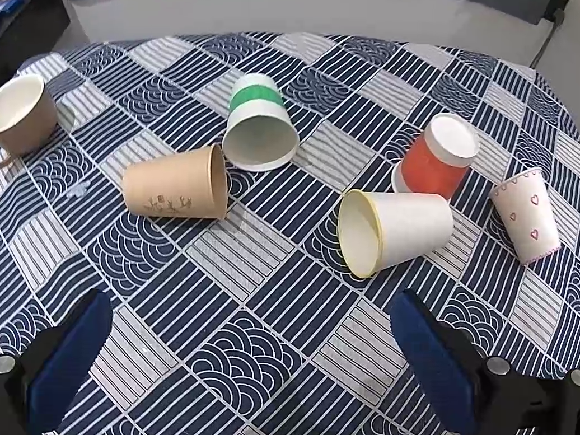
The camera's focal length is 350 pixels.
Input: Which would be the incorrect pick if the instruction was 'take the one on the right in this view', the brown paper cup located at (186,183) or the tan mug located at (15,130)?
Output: the tan mug
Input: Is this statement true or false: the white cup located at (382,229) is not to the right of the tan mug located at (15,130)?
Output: false
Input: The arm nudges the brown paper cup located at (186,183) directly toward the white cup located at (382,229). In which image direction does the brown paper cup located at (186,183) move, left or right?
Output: right
